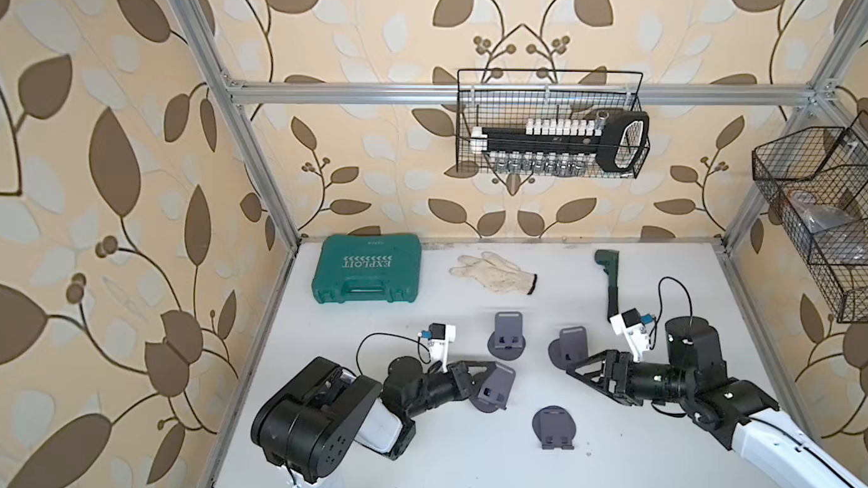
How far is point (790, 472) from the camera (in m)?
0.50
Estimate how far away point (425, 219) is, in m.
1.21
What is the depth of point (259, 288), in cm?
102.7
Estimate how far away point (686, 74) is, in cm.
91.1
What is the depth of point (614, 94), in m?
0.91
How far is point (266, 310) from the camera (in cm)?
114.8
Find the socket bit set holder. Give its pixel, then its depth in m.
(608, 141), 0.845 m
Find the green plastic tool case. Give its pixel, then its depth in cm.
(350, 267), 111.3 cm
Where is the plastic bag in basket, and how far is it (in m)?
(837, 234), 0.710 m
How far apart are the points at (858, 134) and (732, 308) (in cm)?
43.2
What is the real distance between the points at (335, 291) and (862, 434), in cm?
109.3
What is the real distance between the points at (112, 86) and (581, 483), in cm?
103.8
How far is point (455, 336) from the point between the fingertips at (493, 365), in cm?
10.1
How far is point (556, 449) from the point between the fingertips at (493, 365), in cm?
19.5
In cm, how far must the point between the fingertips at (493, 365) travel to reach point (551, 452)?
19.6
